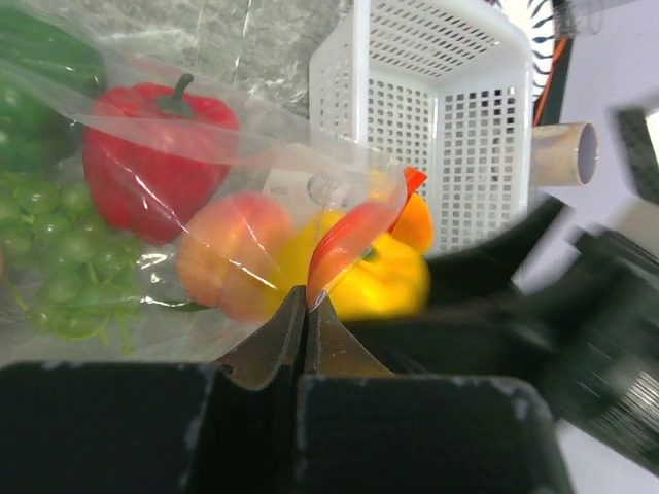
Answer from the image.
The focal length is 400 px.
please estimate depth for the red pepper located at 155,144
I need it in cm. It's about 22.3 cm away.
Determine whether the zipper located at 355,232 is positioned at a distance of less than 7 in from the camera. Yes
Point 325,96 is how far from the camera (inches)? 12.5 in or so.
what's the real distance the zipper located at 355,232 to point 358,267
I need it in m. I'd say 0.034 m.
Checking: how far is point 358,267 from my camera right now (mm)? About 169 mm.
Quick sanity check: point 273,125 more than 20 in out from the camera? No
